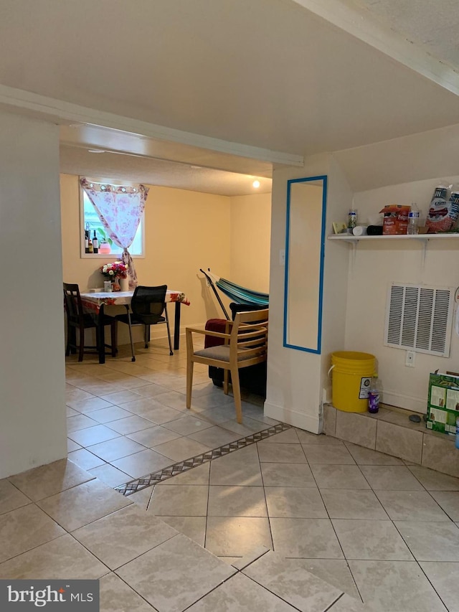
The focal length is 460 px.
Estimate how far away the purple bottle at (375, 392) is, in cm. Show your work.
Edges: (375, 376), (373, 414)
Actual size ≈ 24.4 cm
Size in pixels = √((375 - 373)² + (414 - 376)²) = 38 px
Depth = focal length · actual size / size in pixels = 460 · 24.4 / 38 = 295.4 cm
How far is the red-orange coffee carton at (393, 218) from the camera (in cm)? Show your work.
Edges: (395, 204), (395, 235)
Actual size ≈ 18.9 cm
Size in pixels = 235 - 204 = 31 px
Depth = focal length · actual size / size in pixels = 460 · 18.9 / 31 = 280.5 cm
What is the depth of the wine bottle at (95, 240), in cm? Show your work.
Edges: (94, 230), (96, 253)
Actual size ≈ 28.5 cm
Size in pixels = √((96 - 94)² + (253 - 230)²) = 23 px
Depth = focal length · actual size / size in pixels = 460 · 28.5 / 23 = 570.0 cm
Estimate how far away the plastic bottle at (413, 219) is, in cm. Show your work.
Edges: (414, 203), (412, 235)
Actual size ≈ 19.0 cm
Size in pixels = √((414 - 412)² + (235 - 203)²) = 32 px
Depth = focal length · actual size / size in pixels = 460 · 19.0 / 32 = 273.1 cm
